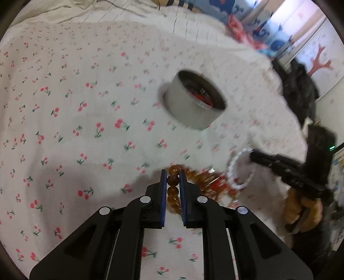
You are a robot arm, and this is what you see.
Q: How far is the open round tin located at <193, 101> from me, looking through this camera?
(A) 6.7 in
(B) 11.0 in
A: (A)
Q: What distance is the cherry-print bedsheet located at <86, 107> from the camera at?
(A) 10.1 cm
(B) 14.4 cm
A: (B)
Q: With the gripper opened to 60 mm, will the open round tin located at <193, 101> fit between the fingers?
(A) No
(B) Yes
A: (A)
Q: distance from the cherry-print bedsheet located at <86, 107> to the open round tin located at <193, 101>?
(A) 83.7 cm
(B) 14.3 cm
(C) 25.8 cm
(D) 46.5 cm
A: (B)
